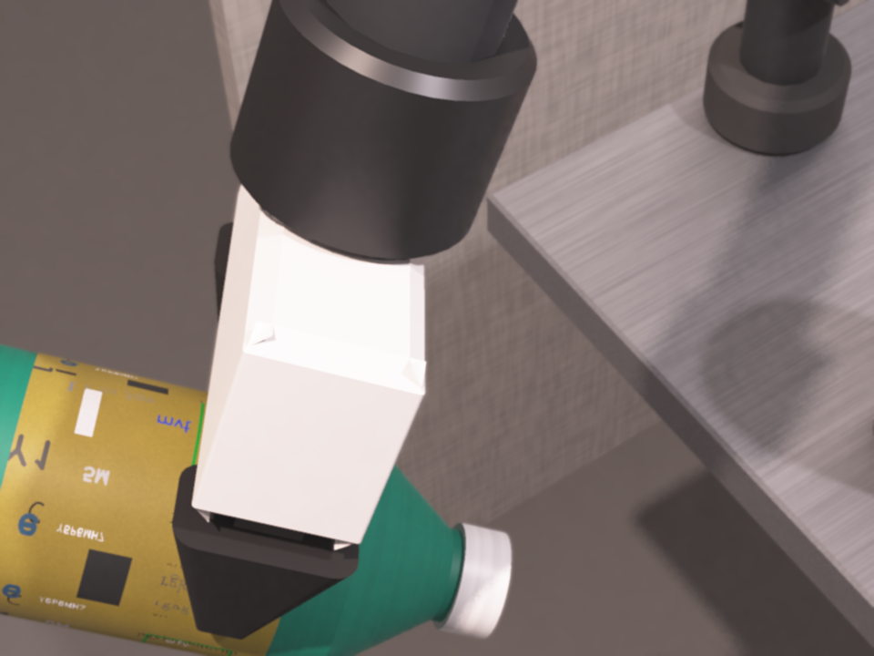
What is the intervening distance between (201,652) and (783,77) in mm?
458

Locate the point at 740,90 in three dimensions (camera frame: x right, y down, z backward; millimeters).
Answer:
(144, -112, -779)

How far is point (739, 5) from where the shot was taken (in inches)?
50.29

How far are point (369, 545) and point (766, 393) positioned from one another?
33.4 cm

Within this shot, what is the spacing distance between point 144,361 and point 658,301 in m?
1.098

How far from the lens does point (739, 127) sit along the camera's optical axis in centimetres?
79.1

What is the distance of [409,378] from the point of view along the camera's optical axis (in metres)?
0.335

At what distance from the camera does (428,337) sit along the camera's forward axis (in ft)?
4.393

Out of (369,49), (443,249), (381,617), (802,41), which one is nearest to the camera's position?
(369,49)

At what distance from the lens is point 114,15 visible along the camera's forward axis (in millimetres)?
2107

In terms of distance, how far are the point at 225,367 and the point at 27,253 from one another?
1.564 meters

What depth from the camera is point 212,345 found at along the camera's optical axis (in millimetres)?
1773

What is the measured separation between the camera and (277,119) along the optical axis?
343mm

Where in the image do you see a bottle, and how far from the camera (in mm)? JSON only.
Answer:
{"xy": [119, 546], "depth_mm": 406}

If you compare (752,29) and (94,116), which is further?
(94,116)

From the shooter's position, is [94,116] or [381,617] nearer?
[381,617]

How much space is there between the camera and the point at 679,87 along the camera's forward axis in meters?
1.305

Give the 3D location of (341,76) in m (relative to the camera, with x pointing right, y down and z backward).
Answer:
(-0.019, -0.050, -0.328)
